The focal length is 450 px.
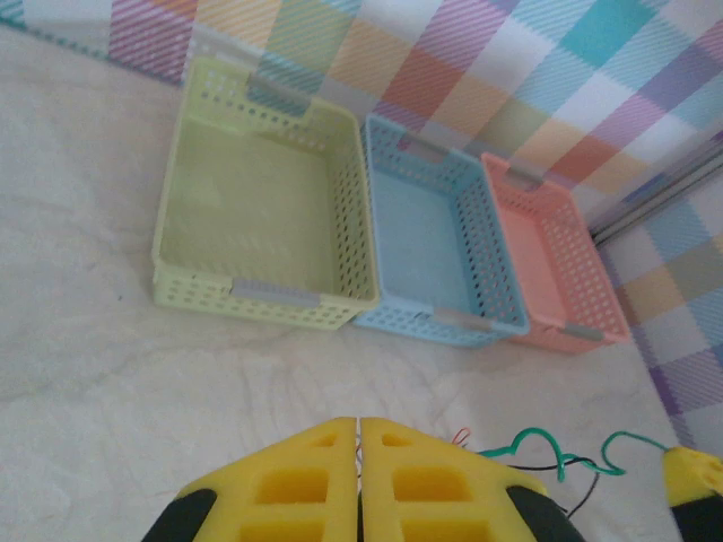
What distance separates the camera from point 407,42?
1.885 ft

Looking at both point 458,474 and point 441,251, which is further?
point 441,251

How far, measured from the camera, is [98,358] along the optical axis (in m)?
0.365

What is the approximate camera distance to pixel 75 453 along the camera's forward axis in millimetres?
325

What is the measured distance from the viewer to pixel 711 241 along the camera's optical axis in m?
0.781

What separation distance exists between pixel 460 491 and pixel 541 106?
28.62 inches

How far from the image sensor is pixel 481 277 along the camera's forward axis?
0.610 m

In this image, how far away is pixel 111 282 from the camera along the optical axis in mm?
402

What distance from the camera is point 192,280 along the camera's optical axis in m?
0.355

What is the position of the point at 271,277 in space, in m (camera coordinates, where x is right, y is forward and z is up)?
(-0.091, 0.483, -0.005)

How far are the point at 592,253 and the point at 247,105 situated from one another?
0.564 meters

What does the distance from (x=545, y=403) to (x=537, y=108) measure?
43.8 centimetres

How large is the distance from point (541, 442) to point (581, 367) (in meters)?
0.174

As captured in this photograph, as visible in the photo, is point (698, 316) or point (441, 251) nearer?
point (441, 251)

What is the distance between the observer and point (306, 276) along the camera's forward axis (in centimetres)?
50.6

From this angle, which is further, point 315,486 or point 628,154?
point 628,154

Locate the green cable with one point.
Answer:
[533,430]

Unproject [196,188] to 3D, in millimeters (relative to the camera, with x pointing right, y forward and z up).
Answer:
(-178, 494, 95)
